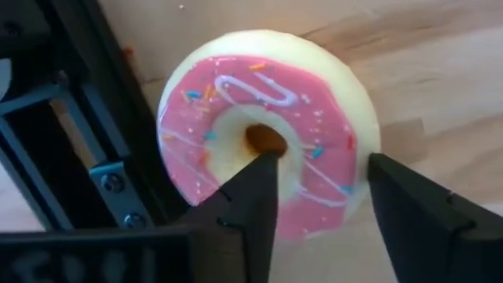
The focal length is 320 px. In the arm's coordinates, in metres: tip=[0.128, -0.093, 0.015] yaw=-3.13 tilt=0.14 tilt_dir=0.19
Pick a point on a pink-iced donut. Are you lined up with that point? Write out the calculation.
Pink-iced donut: pixel (228, 99)
Spot straight below the gripper: (328, 165)
Offset right in the picture ≈ -0.033 m
Offset up in the picture ≈ 0.023 m
Picture right, in the arm's axes = (cos(yaw), sin(yaw)) = (cos(-3.13), sin(-3.13)) = (-1.000, -0.012)
Picture up, in the arm's axes = (-sin(yaw), cos(yaw)) = (0.012, -1.000)
Move = offset right × picture right + offset up × picture up = -0.033 × (-1.000, -0.012) + 0.023 × (0.012, -1.000) = (0.033, -0.023) m
Target = tip + move = (0.128, -0.093) + (0.033, -0.023) = (0.161, -0.116) m
Length of the move = √(0.033² + (-0.023)²) = 0.040 m
Lined up (within 0.02 m)? 0.040 ≥ 0.02, so no
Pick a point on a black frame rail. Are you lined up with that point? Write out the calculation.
Black frame rail: pixel (94, 123)
Spot straight below the gripper: (328, 165)
Offset right in the picture ≈ -0.096 m
Offset up in the picture ≈ 0.007 m
Picture right, in the arm's axes = (cos(yaw), sin(yaw)) = (cos(-3.13), sin(-3.13)) = (-1.000, -0.012)
Picture up, in the arm's axes = (-sin(yaw), cos(yaw)) = (0.012, -1.000)
Move = offset right × picture right + offset up × picture up = -0.096 × (-1.000, -0.012) + 0.007 × (0.012, -1.000) = (0.096, -0.006) m
Target = tip + move = (0.128, -0.093) + (0.096, -0.006) = (0.224, -0.099) m
Length of the move = √(0.096² + (-0.006)²) = 0.096 m
Lined up (within 0.02 m)? 0.096 ≥ 0.02, so no
